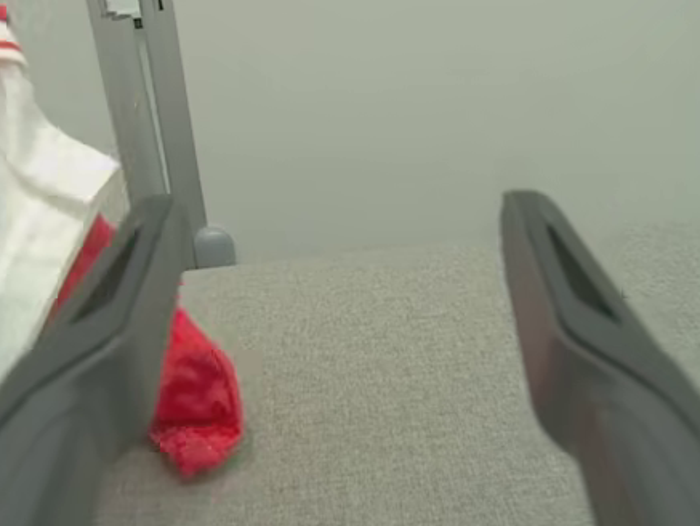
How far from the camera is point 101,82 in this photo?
652 mm

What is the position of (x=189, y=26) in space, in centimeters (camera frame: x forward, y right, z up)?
(63.3, -13.3, 19.6)

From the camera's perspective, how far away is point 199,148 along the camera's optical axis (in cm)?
69.5

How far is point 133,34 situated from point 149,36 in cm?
1.5

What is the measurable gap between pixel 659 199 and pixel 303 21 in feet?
1.260

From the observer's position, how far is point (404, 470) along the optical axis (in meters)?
0.316

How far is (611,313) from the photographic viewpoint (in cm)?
9.0

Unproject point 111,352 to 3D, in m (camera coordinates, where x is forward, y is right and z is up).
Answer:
(0.085, -0.025, -0.009)

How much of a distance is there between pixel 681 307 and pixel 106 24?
48.0 centimetres

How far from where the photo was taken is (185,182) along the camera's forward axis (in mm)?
711

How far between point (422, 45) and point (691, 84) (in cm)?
25.1

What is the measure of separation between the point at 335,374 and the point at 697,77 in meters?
0.511

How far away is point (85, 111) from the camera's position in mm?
665

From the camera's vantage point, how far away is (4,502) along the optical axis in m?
0.069

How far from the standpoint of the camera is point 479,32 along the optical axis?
659mm

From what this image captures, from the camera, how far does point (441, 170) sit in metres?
0.723

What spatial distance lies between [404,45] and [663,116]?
0.830 feet

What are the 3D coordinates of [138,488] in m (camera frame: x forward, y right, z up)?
(0.313, -0.081, -0.086)
